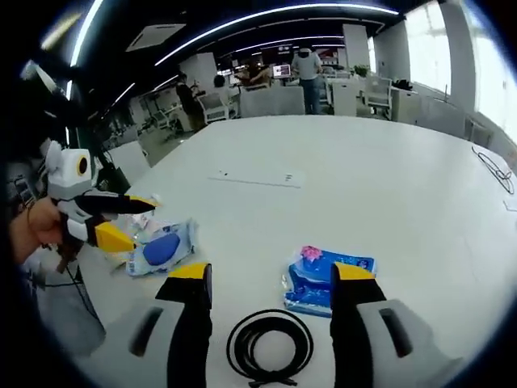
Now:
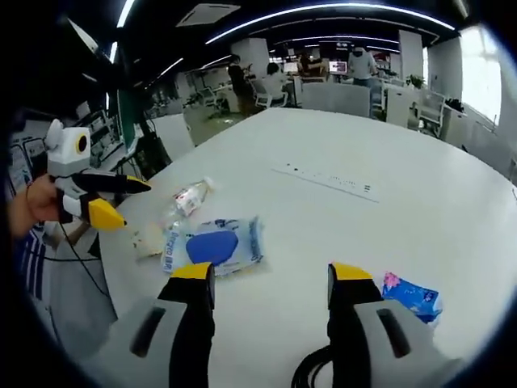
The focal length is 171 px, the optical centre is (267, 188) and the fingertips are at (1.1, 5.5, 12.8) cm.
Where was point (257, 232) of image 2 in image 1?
[191, 230]
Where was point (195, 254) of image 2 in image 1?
[151, 257]
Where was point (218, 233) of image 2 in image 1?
[164, 237]
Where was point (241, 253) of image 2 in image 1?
[181, 248]
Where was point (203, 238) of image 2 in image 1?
[155, 243]
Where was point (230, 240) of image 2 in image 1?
[173, 240]
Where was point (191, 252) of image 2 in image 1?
[147, 256]
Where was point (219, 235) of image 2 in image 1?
[165, 238]
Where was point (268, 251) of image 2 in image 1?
[203, 244]
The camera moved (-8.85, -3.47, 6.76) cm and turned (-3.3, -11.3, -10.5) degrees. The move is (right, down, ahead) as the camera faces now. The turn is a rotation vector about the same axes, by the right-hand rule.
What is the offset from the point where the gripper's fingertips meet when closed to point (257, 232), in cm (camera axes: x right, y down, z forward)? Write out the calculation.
Same point in image 1: (191, 230)
Lens distortion: too large to triangulate
Depth by eye: about 28.9 cm
Right of the camera = (x - centre x) * depth / focal length = (257 - 267) * 28.9 / 171 = -1.7 cm
Down from the camera = (y - centre y) * depth / focal length = (232 - 188) * 28.9 / 171 = 7.4 cm
From the fingertips = (right, down, depth) - fingertips = (-1.7, 7.4, 28.9) - (1.1, 5.5, 12.8) = (-2.8, 1.9, 16.1) cm
Between the fingers? no
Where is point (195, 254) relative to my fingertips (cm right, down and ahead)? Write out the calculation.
Same point in image 1: (151, 257)
Lens distortion: too large to triangulate
Depth by eye: about 28.9 cm
Right of the camera: about -13.7 cm
Down from the camera: about 12.5 cm
From the fingertips = (right, down, depth) - fingertips = (-13.7, 12.5, 28.9) - (1.1, 5.5, 12.8) = (-14.8, 7.0, 16.1) cm
Between the fingers? no
